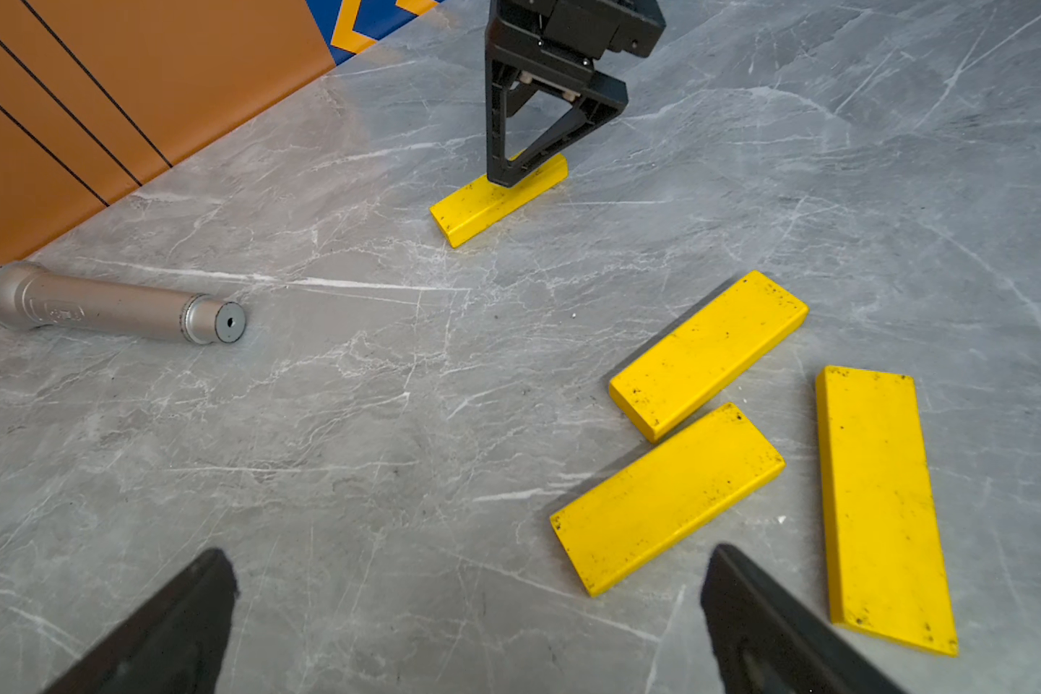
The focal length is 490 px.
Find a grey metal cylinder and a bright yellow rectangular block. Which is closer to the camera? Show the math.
Grey metal cylinder: at (26, 297), depth ≈ 34.9 cm
Bright yellow rectangular block: at (681, 372), depth ≈ 22.0 cm
Comparison: 22.0 < 34.9
Closer: bright yellow rectangular block
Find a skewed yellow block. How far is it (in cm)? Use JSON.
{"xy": [479, 204], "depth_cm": 31.0}
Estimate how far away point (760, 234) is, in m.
0.263
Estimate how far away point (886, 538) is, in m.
0.170
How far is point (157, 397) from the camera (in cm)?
31.2
